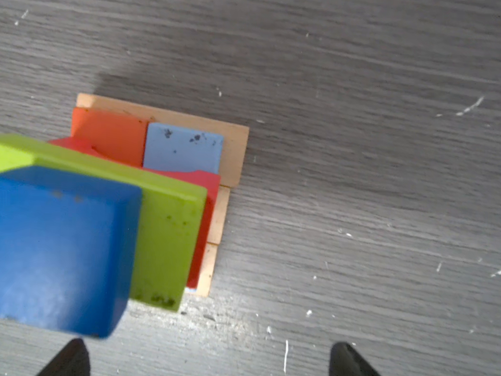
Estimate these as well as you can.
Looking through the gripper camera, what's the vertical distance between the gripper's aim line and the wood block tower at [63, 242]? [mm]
44 mm up
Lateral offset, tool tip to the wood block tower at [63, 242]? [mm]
31 mm left
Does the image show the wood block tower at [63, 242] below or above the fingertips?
above
